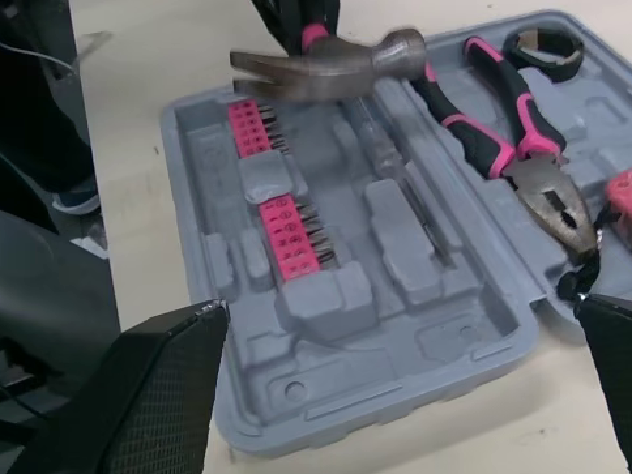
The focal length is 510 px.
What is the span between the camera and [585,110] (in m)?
0.267

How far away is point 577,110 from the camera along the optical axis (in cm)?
26.8

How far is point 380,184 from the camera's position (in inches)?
9.48

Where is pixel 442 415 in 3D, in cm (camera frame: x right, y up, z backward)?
(4.7, -6.6, -18.5)

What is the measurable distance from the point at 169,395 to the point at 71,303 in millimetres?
331

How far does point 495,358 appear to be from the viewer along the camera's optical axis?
179 millimetres

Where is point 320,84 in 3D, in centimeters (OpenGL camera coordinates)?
(0.2, 5.5, -18.9)

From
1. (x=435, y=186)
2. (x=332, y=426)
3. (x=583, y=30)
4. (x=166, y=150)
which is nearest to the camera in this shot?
(x=332, y=426)

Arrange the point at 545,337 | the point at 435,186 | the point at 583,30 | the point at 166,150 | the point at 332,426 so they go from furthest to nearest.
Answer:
the point at 583,30 > the point at 166,150 > the point at 435,186 > the point at 545,337 > the point at 332,426

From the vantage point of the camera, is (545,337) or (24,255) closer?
(545,337)

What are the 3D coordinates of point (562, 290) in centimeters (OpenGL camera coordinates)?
(9.8, -2.1, -19.7)

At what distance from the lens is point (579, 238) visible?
211 millimetres

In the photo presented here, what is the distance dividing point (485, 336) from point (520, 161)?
98 millimetres

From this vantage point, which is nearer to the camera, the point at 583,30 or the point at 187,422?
the point at 187,422

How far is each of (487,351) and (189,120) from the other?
0.656ft

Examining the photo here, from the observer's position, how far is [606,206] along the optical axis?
0.221 metres

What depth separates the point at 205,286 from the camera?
8.36 inches

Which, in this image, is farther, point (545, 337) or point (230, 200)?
point (230, 200)

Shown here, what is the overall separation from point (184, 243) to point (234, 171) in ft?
0.173

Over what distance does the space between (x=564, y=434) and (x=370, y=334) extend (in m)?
0.078

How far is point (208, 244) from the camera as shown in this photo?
0.750 ft

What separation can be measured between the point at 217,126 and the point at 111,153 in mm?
63

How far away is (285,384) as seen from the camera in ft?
0.621
